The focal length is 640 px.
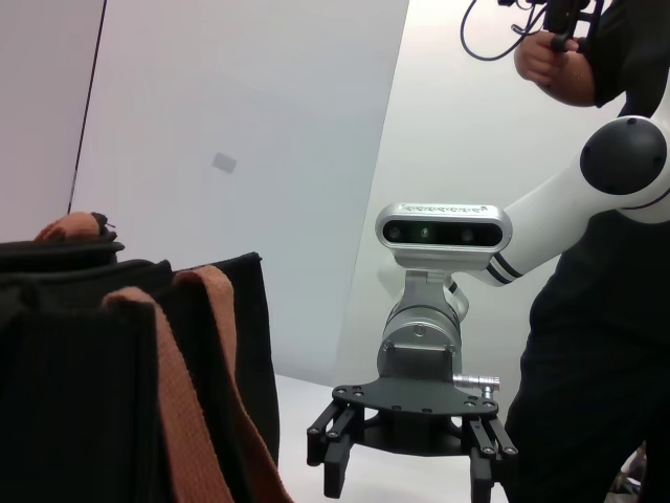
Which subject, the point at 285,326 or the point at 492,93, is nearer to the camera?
the point at 285,326

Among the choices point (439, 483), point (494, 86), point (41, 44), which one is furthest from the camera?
point (494, 86)

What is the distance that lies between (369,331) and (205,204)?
1072 millimetres

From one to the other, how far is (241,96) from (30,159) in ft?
0.903

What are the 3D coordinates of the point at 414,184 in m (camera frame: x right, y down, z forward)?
(0.248, -0.200, 1.836)

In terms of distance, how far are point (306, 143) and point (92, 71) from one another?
0.306 meters

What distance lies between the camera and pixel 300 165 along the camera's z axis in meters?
0.854

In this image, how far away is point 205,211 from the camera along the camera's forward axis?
34.59 inches

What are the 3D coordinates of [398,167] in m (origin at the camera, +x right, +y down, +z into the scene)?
(0.202, -0.251, 1.834)

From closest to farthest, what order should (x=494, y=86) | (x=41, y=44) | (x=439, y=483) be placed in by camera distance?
(x=439, y=483) < (x=41, y=44) < (x=494, y=86)

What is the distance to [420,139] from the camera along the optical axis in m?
1.815

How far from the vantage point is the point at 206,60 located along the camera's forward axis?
2.782 feet

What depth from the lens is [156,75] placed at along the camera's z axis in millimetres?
860

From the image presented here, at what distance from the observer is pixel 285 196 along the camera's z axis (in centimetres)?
86.3

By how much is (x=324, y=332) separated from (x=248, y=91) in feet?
1.123

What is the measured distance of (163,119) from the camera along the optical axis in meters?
0.867

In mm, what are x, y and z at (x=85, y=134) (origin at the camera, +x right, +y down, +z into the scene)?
(-333, -164, 881)

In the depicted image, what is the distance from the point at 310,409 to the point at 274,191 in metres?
0.293

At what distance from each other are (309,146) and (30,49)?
1.149 feet

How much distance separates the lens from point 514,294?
1.927 metres

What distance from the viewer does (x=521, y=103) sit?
178.2 centimetres

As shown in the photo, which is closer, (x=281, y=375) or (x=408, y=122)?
(x=281, y=375)

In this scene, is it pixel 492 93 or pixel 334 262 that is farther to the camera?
pixel 492 93
